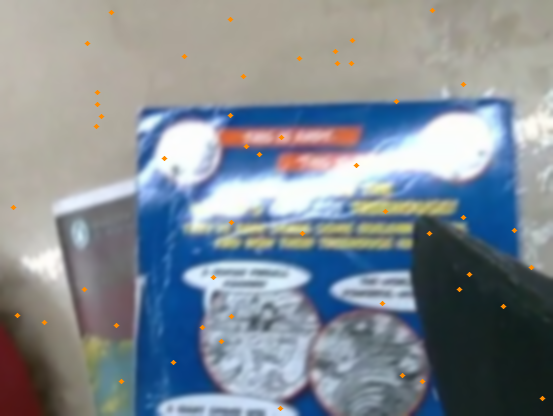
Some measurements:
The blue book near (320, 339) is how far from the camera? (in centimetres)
25.0
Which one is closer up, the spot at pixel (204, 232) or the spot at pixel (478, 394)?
spot at pixel (478, 394)
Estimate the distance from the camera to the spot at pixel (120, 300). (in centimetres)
28.8
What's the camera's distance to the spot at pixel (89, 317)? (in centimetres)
29.0
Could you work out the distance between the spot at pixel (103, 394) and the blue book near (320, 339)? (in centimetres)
9.6
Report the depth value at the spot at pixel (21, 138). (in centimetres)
37.5
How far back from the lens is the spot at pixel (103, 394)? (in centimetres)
28.7
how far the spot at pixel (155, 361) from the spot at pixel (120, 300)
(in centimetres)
4.1
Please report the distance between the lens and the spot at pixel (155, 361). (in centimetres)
25.6
